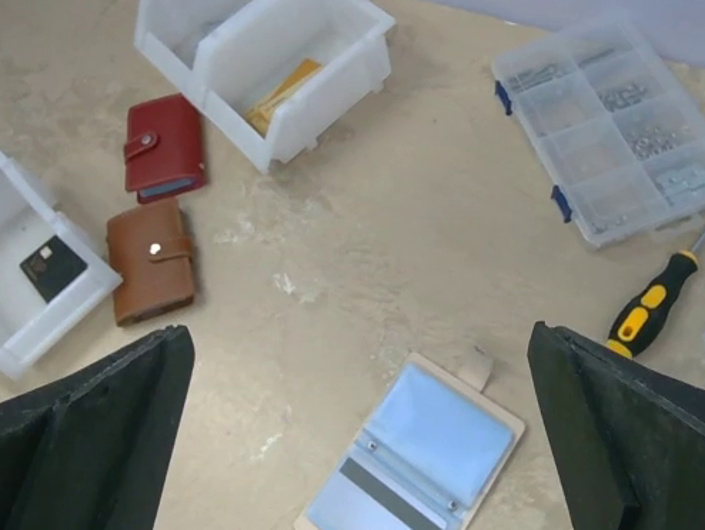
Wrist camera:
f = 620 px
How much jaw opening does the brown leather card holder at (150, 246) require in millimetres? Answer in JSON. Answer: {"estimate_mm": 76}
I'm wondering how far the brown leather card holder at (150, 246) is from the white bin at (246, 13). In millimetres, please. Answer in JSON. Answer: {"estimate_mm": 240}
